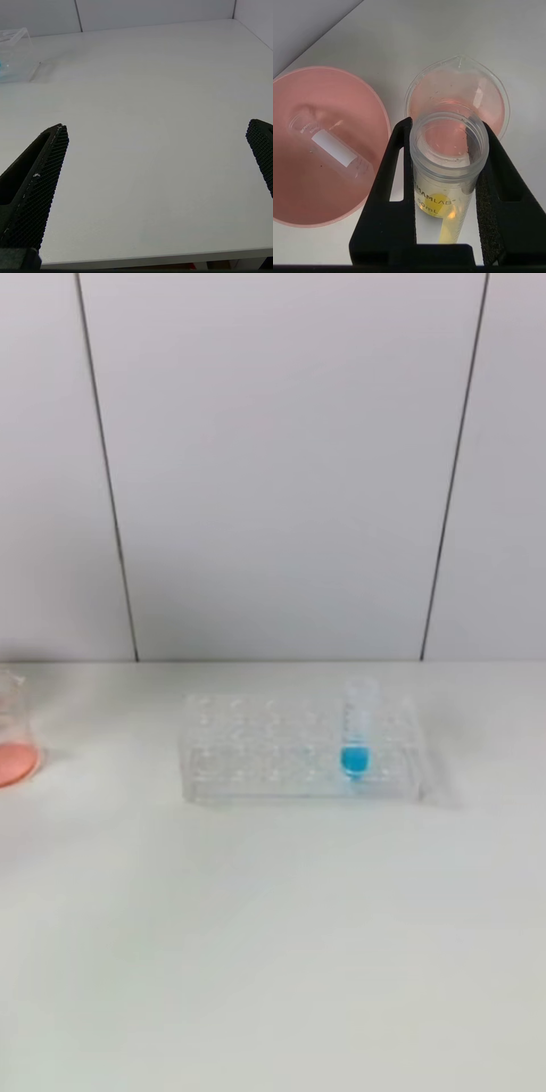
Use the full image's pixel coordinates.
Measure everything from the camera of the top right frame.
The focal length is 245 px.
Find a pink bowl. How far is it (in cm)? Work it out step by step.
Position in the image: (274, 190)
Opposite edges: (278, 222), (339, 69)
Size in pixels = √((339 − 278)² + (222 − 69)²) = 165 px
Real size ≈ 14.8 cm
Distance = focal length × real size / size in pixels = 245 × 14.8 / 165 = 22.0 cm
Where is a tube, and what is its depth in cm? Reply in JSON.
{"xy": [444, 182], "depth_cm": 9.6}
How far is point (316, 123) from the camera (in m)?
0.287
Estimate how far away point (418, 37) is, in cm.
31.8
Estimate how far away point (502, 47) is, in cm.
30.7
